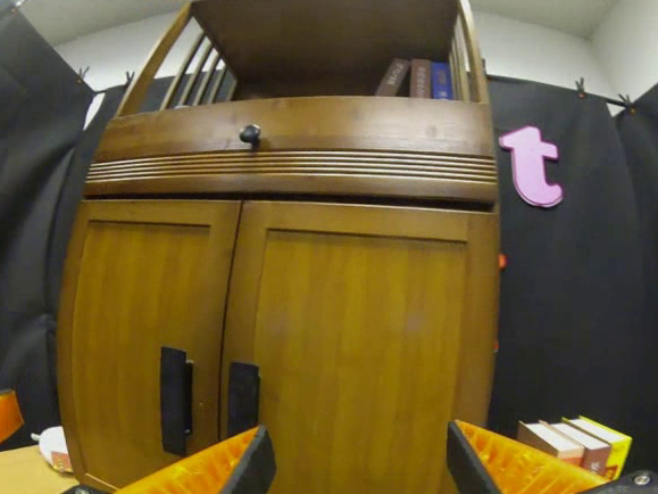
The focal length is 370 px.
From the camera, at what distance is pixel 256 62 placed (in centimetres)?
81.6

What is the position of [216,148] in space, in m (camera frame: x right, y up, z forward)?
(-0.142, 0.139, 0.426)

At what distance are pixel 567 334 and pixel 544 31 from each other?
6.082 feet

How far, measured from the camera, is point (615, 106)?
3.036ft

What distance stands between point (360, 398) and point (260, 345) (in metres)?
0.120

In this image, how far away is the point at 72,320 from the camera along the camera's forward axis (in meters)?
0.404

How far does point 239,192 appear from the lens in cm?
40.5

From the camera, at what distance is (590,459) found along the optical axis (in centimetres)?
29.4

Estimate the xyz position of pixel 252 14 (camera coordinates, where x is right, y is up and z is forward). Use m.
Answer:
(-0.178, 0.577, 0.635)

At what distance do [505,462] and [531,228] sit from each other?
2.907ft

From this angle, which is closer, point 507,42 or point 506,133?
point 506,133

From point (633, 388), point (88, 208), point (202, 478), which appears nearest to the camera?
point (202, 478)

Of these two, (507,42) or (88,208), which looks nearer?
(88,208)

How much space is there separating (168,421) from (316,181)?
0.339 metres

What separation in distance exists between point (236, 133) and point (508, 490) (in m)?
0.460

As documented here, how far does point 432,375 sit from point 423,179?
229 millimetres

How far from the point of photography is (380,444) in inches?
12.56

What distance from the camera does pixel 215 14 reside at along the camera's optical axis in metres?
0.633

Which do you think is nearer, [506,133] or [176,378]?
[176,378]

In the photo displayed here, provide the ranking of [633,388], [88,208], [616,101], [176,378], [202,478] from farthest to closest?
[616,101] > [633,388] > [88,208] > [176,378] > [202,478]

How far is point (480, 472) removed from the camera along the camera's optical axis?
92 mm

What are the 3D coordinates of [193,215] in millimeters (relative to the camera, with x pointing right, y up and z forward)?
(-160, 42, 408)

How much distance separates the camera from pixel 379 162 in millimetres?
387
